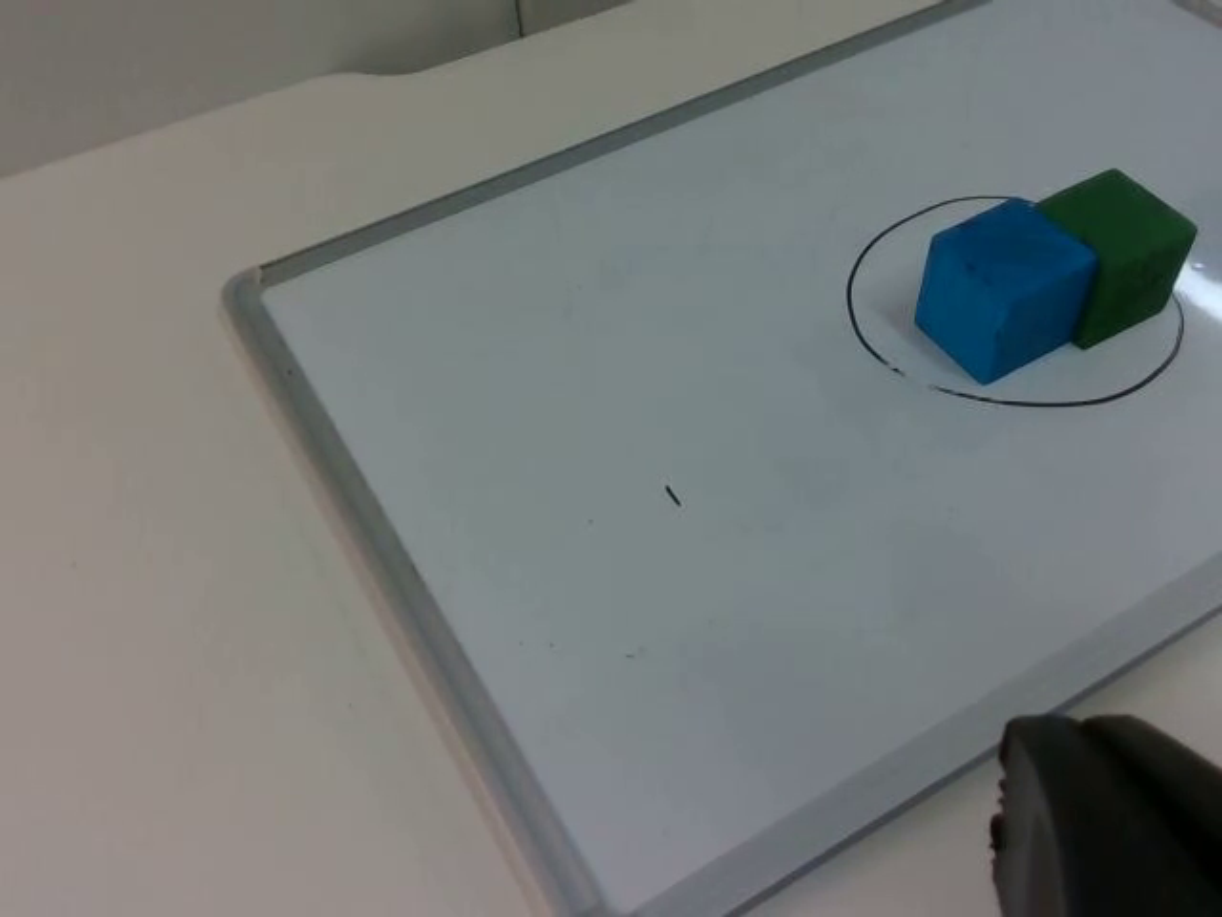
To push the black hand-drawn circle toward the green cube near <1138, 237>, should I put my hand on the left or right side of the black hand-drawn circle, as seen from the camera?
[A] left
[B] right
A

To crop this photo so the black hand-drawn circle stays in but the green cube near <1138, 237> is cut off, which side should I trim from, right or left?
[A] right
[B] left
A

